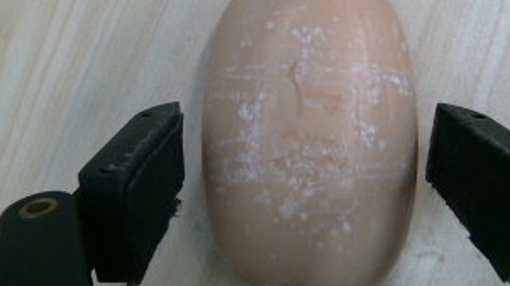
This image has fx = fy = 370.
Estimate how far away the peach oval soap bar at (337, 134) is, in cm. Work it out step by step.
Physical span ≈ 5.6 cm
Endpoints: (204, 134), (415, 134)
Apparent span = 415 - 204 = 211 px
Depth = focal length · physical span / apparent span = 370 · 5.6 / 211 = 9.8 cm
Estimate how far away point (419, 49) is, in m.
0.120
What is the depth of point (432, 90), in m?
0.118
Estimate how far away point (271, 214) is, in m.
0.090
